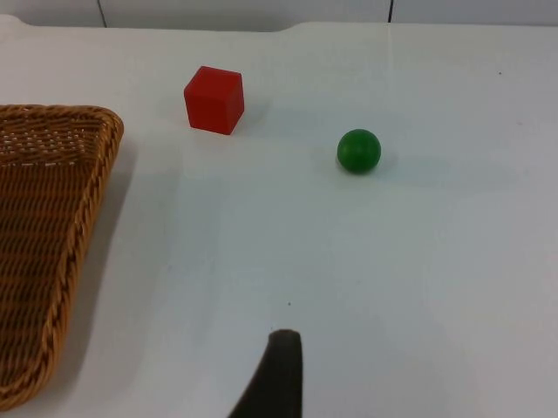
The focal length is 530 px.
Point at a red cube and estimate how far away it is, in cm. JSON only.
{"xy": [214, 99], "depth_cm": 54.8}
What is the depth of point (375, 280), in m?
0.452
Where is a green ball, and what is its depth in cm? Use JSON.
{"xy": [359, 151], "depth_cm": 51.3}
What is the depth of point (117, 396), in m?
0.392
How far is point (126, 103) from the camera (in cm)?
62.3
